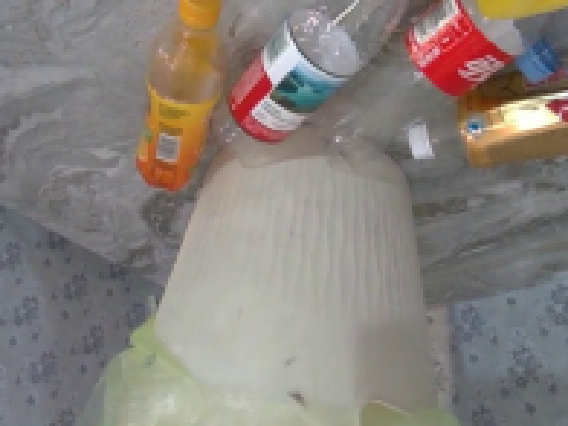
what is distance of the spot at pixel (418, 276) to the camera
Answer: ~448 millimetres.
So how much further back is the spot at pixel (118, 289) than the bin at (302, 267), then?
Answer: ~468 millimetres.
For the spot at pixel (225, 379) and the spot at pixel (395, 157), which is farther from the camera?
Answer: The spot at pixel (395, 157).
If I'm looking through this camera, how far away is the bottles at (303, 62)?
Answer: ~344 millimetres.
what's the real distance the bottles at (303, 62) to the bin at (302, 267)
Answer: ~147 millimetres.
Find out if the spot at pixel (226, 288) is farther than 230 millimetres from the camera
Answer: Yep.
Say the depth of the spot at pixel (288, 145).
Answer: ~449 millimetres.
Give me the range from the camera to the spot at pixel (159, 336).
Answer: ~382 millimetres.
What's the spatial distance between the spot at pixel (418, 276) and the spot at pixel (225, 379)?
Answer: ~201 millimetres.
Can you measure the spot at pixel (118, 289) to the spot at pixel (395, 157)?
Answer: ~550 millimetres.
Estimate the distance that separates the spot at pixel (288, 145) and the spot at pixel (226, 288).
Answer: ~145 millimetres.
